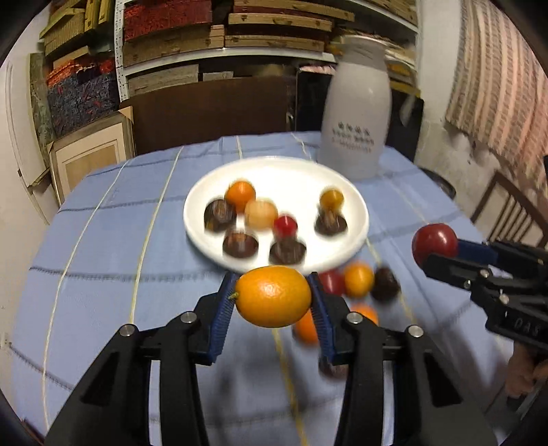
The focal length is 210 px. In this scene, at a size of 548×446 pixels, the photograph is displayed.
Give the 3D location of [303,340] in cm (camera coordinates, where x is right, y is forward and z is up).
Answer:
(2.9, 16.6, -10.1)

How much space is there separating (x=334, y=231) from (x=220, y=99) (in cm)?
97.8

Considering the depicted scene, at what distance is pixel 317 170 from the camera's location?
0.364m

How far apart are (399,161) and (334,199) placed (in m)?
0.346

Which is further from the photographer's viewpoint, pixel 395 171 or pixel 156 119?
pixel 156 119

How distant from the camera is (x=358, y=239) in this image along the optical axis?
233 millimetres

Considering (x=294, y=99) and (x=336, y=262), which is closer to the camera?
(x=336, y=262)

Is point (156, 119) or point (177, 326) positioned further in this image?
point (156, 119)

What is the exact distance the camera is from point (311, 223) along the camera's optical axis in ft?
0.970

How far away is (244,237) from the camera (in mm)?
238

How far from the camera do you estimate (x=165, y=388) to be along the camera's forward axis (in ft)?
0.136

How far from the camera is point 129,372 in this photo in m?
0.046

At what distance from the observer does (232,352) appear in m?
0.171

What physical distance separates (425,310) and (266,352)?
196 millimetres

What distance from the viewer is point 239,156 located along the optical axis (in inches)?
18.34

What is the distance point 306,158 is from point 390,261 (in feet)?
1.002

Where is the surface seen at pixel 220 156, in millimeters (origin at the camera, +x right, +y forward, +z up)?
(-116, 462, 161)
